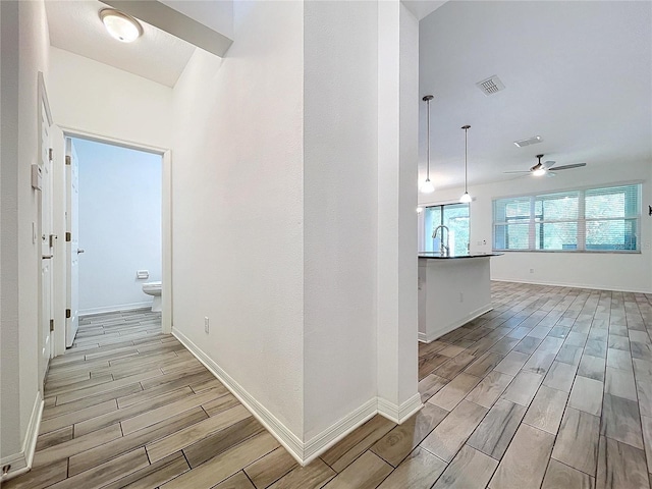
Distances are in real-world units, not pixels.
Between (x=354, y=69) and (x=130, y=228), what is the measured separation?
13.9 ft

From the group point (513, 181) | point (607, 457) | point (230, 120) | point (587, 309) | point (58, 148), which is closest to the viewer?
point (607, 457)

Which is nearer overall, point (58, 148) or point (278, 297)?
point (278, 297)

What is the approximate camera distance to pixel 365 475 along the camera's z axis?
1.15 metres

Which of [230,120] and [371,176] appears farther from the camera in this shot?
[230,120]

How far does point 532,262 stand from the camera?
6.60 meters

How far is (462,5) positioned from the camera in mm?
1934

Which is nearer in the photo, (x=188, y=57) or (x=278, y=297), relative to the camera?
(x=278, y=297)

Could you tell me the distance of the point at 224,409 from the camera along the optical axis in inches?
64.4

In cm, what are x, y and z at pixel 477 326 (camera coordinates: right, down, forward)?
(180, 98, 324)

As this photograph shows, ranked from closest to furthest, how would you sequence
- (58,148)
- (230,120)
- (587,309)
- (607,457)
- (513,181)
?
(607,457), (230,120), (58,148), (587,309), (513,181)

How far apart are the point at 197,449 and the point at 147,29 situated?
2.99m

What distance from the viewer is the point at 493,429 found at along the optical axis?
4.71ft

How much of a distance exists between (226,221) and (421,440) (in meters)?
1.71

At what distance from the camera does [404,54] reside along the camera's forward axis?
150 cm

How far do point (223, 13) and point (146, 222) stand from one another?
352 cm

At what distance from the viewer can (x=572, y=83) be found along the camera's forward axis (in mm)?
2801

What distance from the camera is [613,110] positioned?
3.35 metres

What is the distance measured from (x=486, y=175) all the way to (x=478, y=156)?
5.35ft

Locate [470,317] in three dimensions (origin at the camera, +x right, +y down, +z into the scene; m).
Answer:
(1.85, 0.94, 3.49)

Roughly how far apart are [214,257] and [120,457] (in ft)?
3.94

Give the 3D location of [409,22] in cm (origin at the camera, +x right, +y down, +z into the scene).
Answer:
(47, -124, 152)

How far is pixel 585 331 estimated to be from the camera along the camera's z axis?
3047mm
